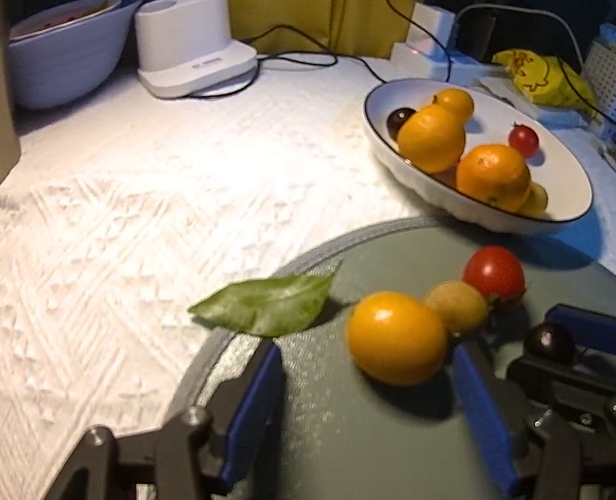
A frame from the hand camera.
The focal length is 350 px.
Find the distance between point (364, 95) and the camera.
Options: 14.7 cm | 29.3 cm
29.3 cm

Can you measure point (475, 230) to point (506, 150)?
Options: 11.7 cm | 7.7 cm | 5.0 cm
5.0 cm

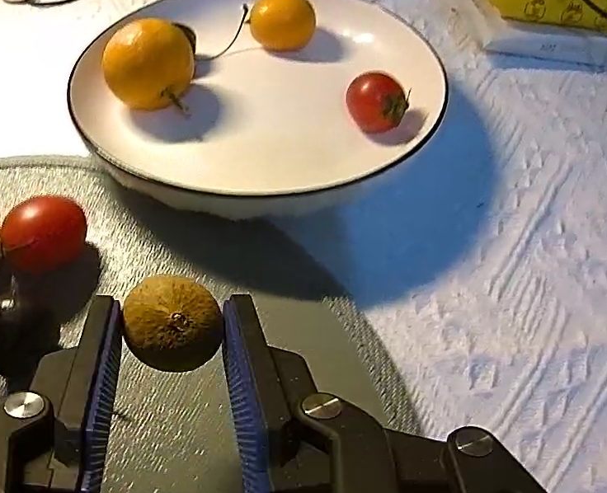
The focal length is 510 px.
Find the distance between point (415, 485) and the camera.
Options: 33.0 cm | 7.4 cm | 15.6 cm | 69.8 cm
7.4 cm

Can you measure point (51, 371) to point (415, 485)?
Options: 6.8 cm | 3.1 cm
6.8 cm

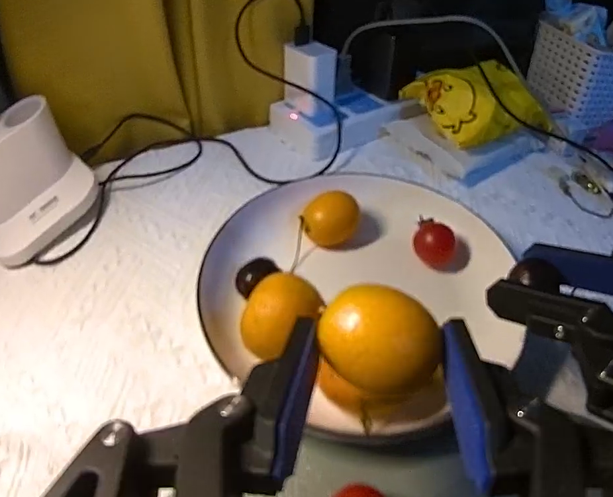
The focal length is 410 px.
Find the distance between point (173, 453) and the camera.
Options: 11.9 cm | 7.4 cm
7.4 cm

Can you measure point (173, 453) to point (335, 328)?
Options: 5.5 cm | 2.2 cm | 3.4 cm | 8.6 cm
5.5 cm

